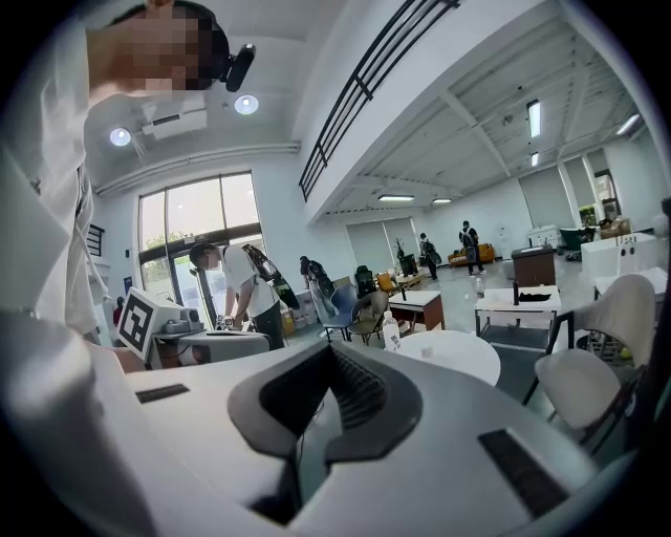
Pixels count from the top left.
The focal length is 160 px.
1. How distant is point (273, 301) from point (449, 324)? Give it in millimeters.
About 2698 mm, straight-line.
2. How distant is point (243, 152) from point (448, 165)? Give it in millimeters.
About 5068 mm, straight-line.
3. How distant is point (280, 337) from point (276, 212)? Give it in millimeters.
About 3564 mm, straight-line.
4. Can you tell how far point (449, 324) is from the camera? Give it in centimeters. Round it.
That's 220 cm.
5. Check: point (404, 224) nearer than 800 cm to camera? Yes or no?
yes
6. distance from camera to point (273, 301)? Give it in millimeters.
Somewhere near 1467 mm.
